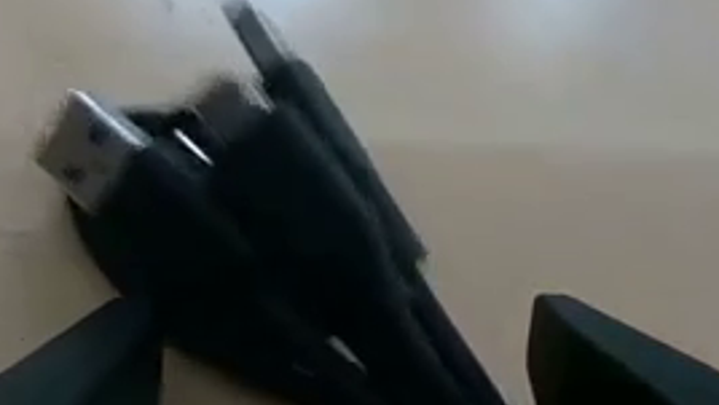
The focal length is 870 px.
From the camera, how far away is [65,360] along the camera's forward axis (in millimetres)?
82

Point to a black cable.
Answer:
(309, 277)

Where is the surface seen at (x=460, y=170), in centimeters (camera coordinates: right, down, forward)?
(1.6, -0.5, 14.8)

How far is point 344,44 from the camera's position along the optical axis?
6.11 inches

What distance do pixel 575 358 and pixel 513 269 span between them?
45 millimetres

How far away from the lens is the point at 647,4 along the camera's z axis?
192 millimetres

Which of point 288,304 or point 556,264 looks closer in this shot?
point 288,304

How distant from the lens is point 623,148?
164mm

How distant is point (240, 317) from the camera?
0.108 m

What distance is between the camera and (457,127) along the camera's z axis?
6.02 inches

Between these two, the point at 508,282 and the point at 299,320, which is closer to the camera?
the point at 299,320

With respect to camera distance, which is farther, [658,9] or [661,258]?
[658,9]

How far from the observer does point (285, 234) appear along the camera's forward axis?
107mm

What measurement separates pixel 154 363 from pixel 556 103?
0.318 feet

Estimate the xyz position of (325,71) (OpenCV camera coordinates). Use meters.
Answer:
(-0.006, -0.023, 0.150)

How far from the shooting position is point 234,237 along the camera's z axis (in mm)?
107

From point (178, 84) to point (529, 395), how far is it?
72 millimetres

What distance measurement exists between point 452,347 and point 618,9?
109 millimetres
